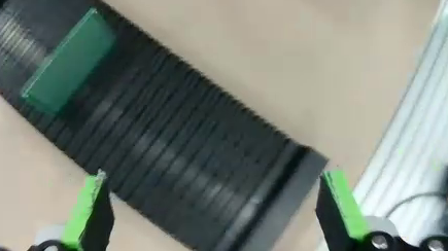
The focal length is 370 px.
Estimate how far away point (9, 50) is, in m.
0.43
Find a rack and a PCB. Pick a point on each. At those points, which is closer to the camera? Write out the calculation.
Rack: pixel (177, 135), depth ≈ 43.0 cm
PCB: pixel (68, 62), depth ≈ 38.8 cm
Comparison: 38.8 < 43.0
Closer: PCB
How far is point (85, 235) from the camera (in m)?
0.10
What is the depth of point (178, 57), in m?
0.46
